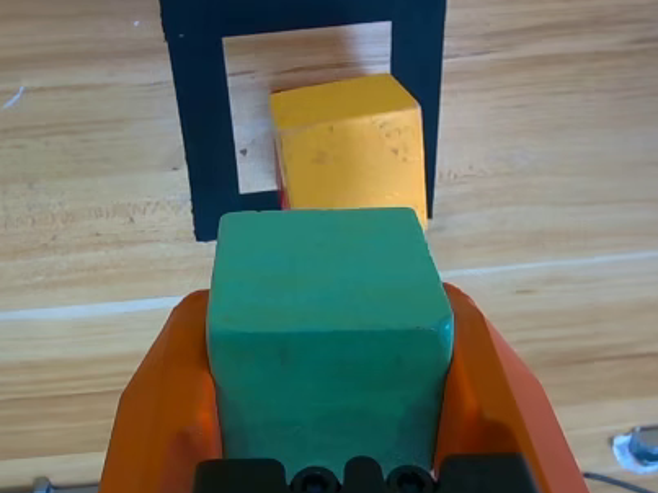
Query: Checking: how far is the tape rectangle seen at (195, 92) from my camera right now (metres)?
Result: ~0.243m
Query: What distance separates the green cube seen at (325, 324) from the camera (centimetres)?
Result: ~10.5cm
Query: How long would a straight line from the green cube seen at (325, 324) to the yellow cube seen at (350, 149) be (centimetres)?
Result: ~8.3cm
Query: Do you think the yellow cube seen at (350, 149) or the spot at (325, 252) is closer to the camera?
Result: The spot at (325, 252)
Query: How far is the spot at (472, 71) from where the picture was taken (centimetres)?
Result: ~25.3cm
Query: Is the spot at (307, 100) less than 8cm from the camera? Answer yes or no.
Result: No
